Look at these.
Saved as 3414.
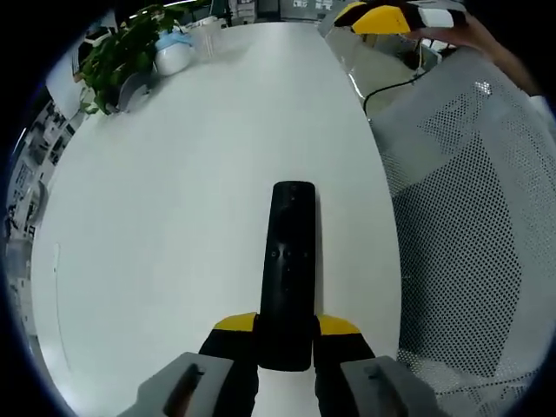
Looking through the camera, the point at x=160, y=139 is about 203 millimetres away.
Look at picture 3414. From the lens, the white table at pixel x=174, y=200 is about 170 millimetres away.
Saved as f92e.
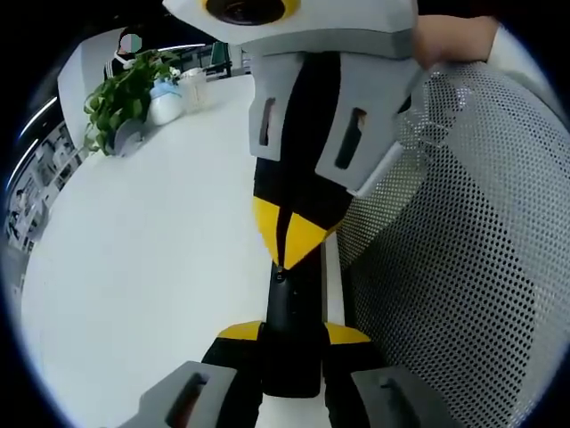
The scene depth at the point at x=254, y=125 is 90 millimetres.
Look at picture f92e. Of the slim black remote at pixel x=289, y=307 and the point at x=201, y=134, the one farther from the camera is the point at x=201, y=134.
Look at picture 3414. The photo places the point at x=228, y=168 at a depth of 183 millimetres.
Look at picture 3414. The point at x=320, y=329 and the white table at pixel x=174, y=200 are 182 millimetres apart.
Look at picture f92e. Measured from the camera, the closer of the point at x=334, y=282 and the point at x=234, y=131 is the point at x=334, y=282.
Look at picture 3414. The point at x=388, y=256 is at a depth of 151 millimetres.
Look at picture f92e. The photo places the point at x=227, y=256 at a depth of 159 millimetres.
